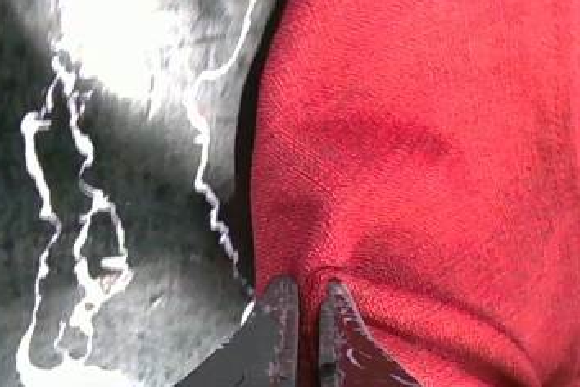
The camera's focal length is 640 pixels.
I need the approach-axis distance from the fingertips to the cloth seen at [552, 99]. Roughly is fine. The cloth seen at [552, 99]: 72 millimetres.
To get my fingers lined up with the cloth seen at [552, 99], which way and how far do I move sideways? Roughly is fine. Probably 72 millimetres to the right.
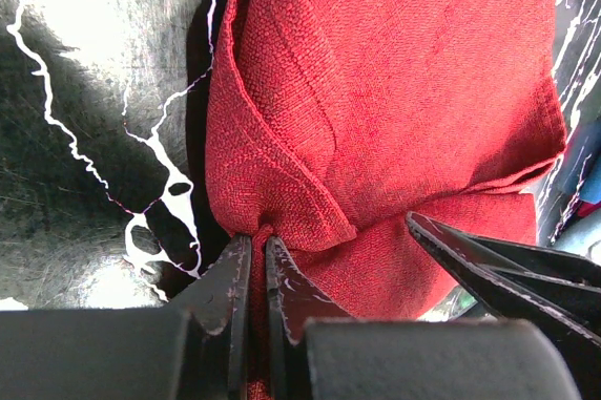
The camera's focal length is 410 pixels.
I need the approach-axis distance from the fingertips to the cloth seen at [382, 87]. Roughly is fine. The cloth seen at [382, 87]: 54 millimetres.
To get my fingers lined up with the cloth seen at [382, 87], which way and how far do I move sideways? Roughly is fine. Probably 47 millimetres to the right.
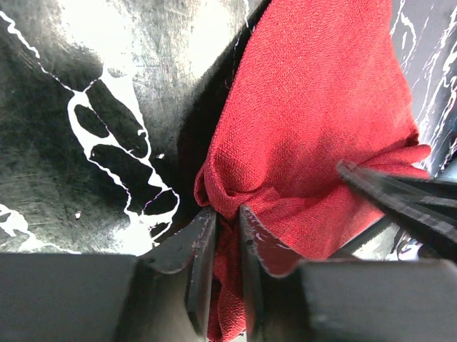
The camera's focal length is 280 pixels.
I need the approach-axis distance from the fingertips to the cloth seen at [319, 97]. Roughly is fine. The cloth seen at [319, 97]: 54 millimetres.
To get my fingers lined up with the cloth seen at [319, 97], which way and how far do I move sideways? Roughly is fine. Probably 53 millimetres to the right.
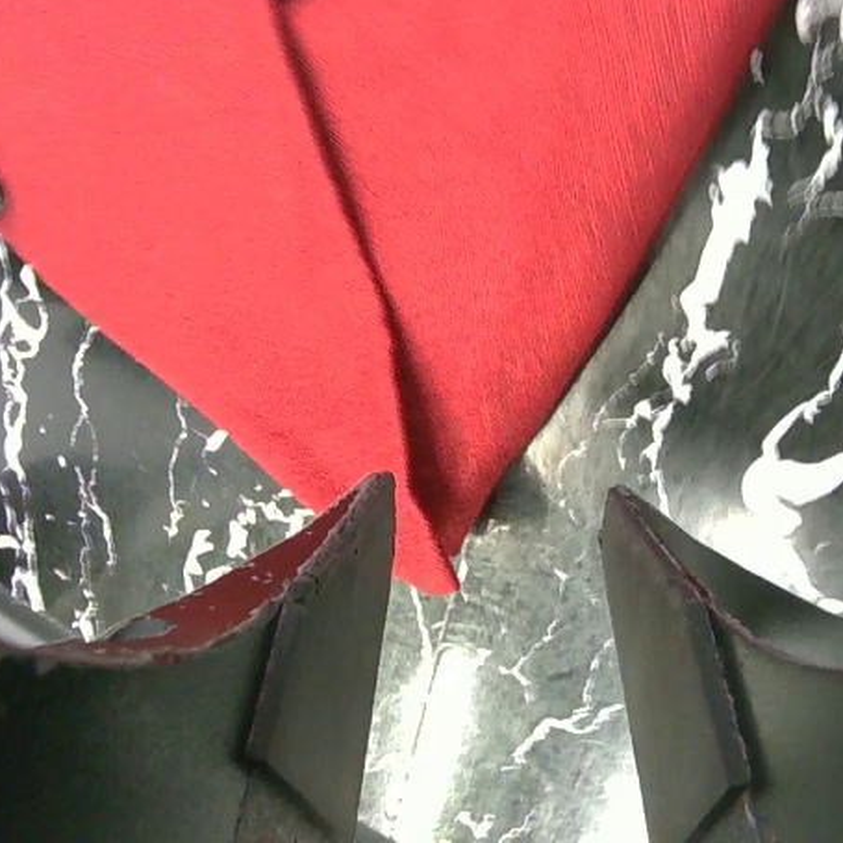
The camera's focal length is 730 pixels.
I need the approach-axis distance from the fingertips to the cloth seen at [356, 193]. Roughly is fine. The cloth seen at [356, 193]: 88 millimetres.
To get my fingers lined up with the cloth seen at [356, 193], which way and how far do I move sideways? Roughly is fine. Probably 36 millimetres to the left.
